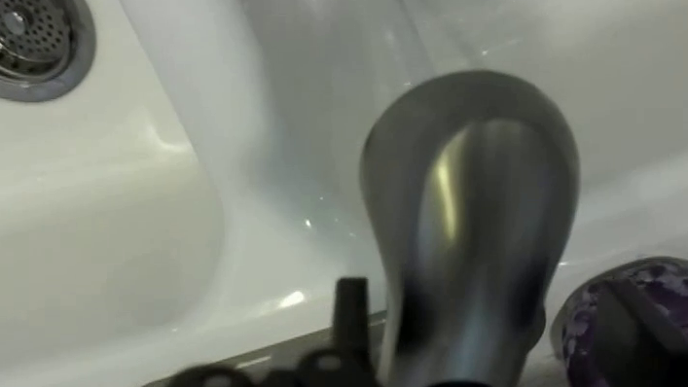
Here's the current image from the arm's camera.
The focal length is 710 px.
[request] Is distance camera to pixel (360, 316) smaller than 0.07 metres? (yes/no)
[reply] no
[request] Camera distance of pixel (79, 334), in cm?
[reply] 44.8 centimetres
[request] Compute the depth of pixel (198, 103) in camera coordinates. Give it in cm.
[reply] 37.0 centimetres
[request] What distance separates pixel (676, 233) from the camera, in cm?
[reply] 39.9 centimetres
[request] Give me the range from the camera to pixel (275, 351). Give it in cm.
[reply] 42.1 centimetres
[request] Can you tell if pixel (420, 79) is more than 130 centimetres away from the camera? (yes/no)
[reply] no
